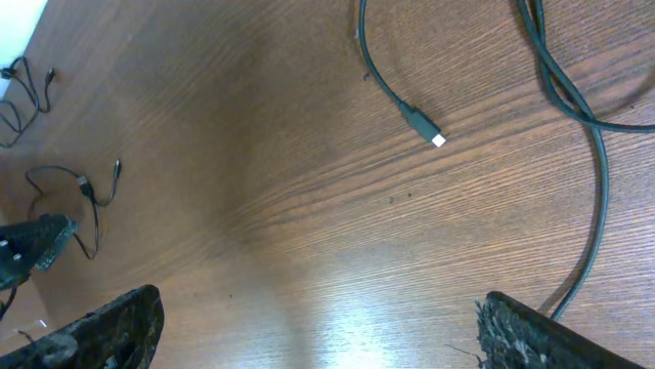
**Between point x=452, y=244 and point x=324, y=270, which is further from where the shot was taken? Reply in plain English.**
Between point x=324, y=270 and point x=452, y=244, the object deeper in the scene is point x=324, y=270.

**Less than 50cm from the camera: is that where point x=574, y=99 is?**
Yes.

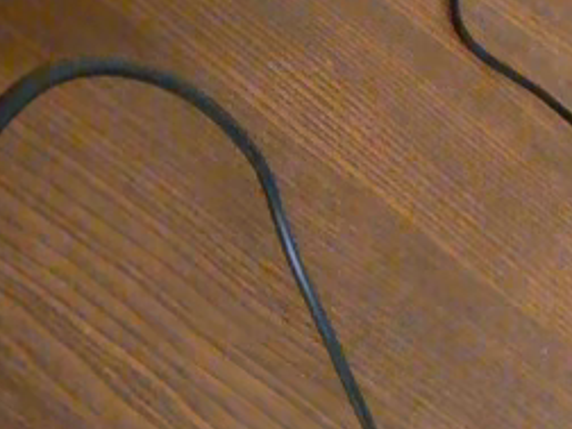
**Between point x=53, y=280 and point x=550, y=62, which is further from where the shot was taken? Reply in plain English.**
Between point x=550, y=62 and point x=53, y=280, the object deeper in the scene is point x=550, y=62.

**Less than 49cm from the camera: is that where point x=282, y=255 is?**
Yes.

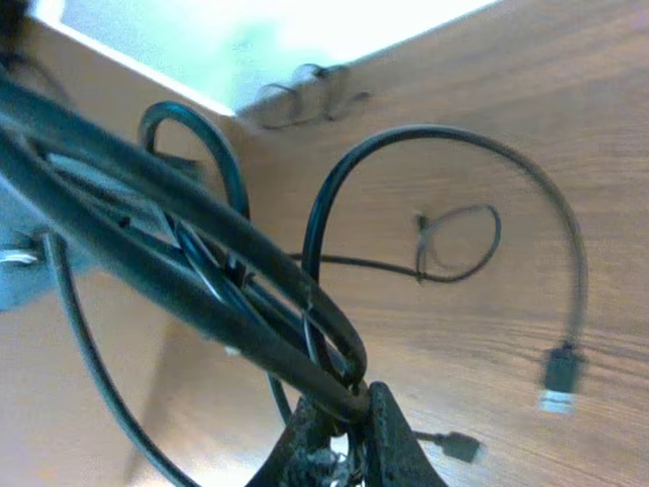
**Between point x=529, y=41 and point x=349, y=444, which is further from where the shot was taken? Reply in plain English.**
Between point x=349, y=444 and point x=529, y=41, the object deeper in the scene is point x=529, y=41.

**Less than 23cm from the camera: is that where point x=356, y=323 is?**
No.

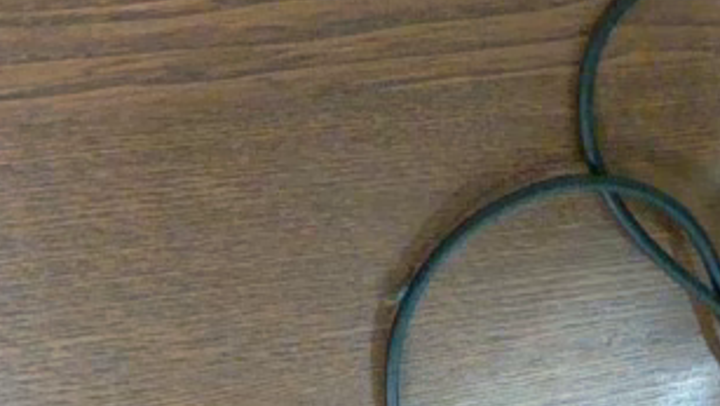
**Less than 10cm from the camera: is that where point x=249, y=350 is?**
No.

